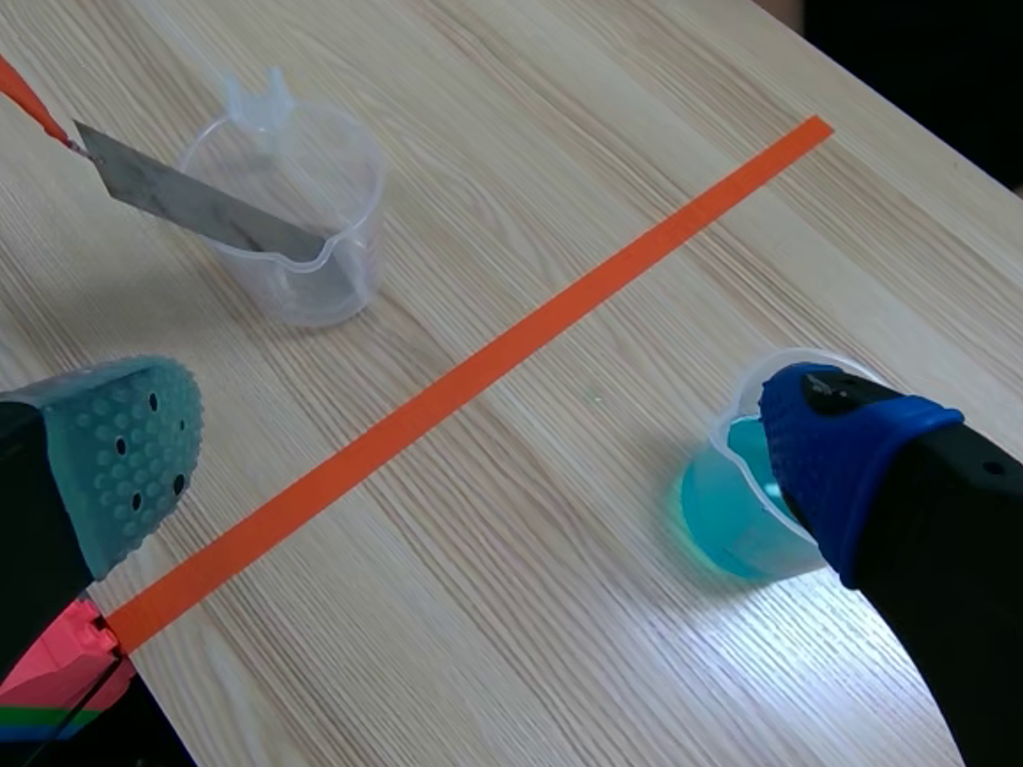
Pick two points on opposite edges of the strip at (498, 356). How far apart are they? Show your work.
Real size ≈ 53.2 cm
Edge pixels: (117, 635), (821, 121)
Size in pixels = √((821 − 117)² + (635 − 121)²) = 872 px
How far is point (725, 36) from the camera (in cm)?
53.6
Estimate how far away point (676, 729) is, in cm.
31.0
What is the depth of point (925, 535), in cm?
8.0
